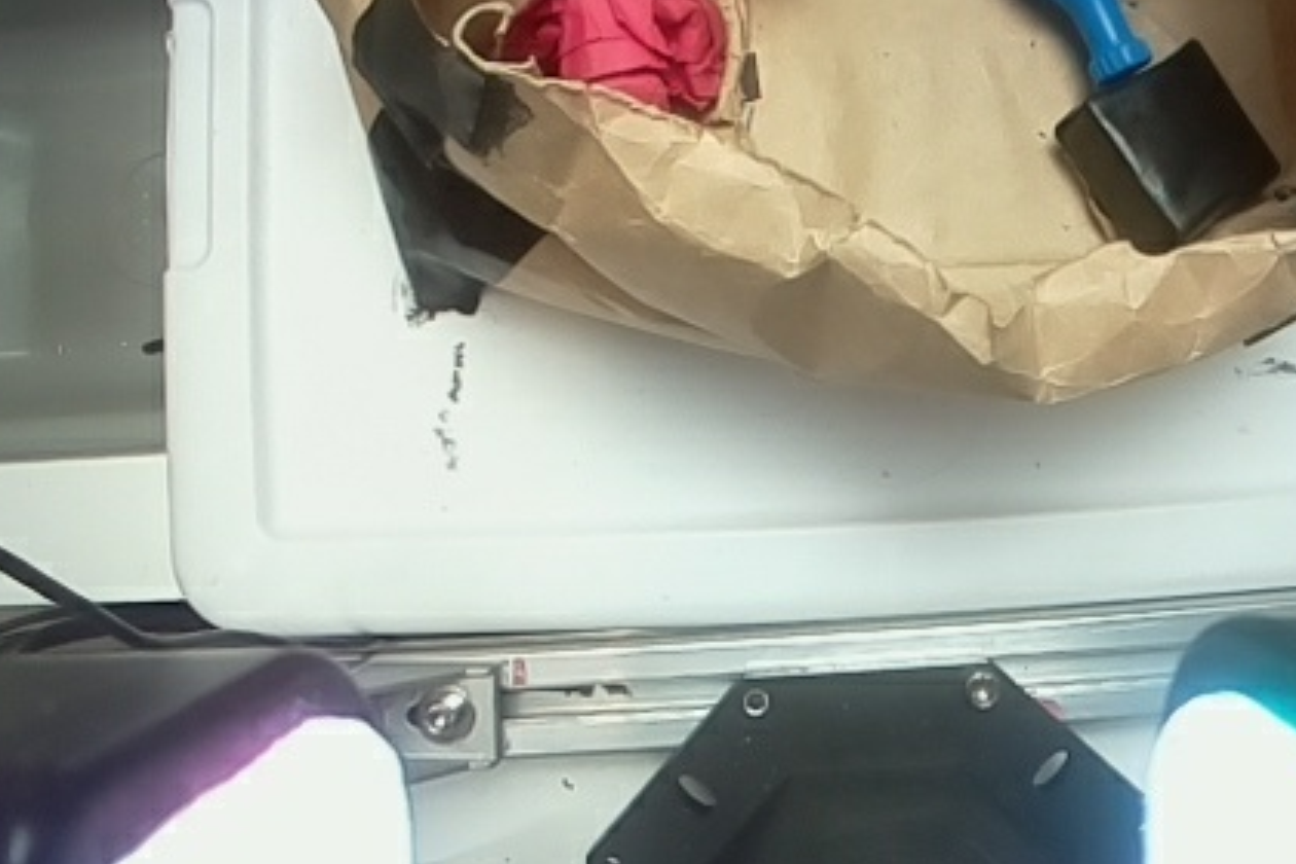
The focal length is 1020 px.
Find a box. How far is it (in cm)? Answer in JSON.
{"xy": [1167, 143], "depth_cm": 27.3}
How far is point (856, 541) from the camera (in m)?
0.285
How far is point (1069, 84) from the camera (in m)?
0.298
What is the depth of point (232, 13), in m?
0.301
